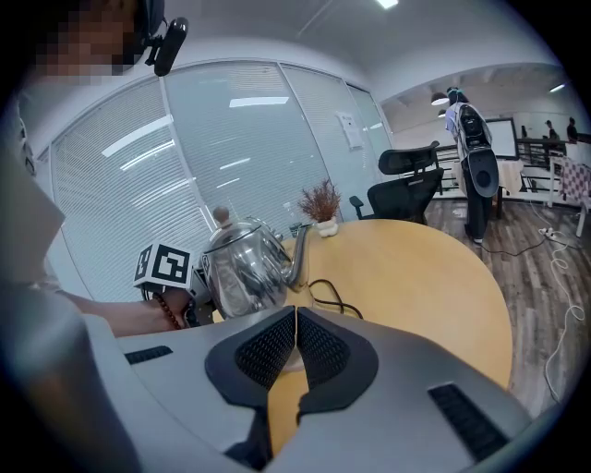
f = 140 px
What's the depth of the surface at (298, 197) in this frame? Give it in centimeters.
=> The surface at (298, 197) sits about 110.3 cm away.
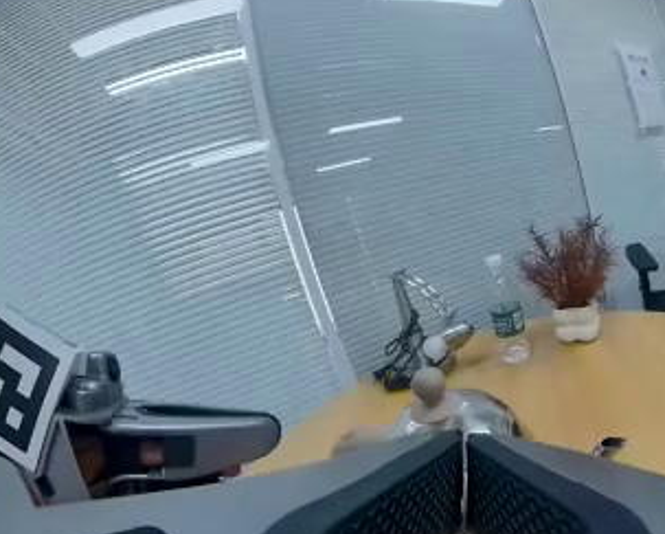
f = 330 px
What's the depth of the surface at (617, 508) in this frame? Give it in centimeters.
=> The surface at (617, 508) sits about 4.3 cm away.
